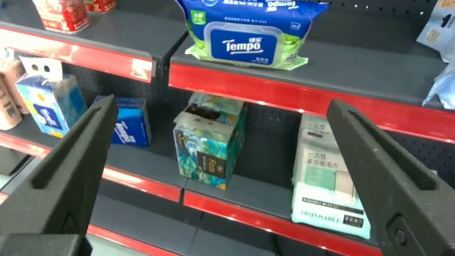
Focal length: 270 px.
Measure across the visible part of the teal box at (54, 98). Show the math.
Real size: about 15.1 cm
Edges: (31, 112), (78, 86)
Size in pixels = sqrt((78 - 31)^2 + (112 - 86)^2) = 54 px
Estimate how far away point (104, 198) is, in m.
1.019
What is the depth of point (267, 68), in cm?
41.2
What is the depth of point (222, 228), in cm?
93.3
